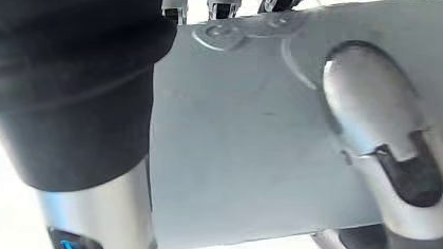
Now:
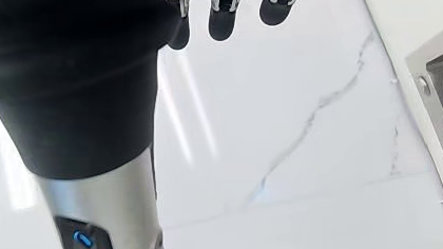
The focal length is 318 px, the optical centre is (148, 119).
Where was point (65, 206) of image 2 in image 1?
on the gripper
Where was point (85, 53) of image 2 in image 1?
on the gripper
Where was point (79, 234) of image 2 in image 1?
on the gripper
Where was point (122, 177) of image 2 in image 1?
on the gripper
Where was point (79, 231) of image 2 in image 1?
on the gripper
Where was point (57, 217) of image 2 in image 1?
on the gripper
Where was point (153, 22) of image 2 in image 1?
on the gripper
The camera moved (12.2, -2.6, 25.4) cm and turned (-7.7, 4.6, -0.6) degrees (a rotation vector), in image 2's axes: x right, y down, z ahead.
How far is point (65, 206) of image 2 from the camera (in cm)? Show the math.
Same point in image 1: it moves with the camera, so can't triangulate
Depth: about 7.0 cm
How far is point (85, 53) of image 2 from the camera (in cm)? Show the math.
Same point in image 1: it moves with the camera, so can't triangulate
Depth: about 5.2 cm
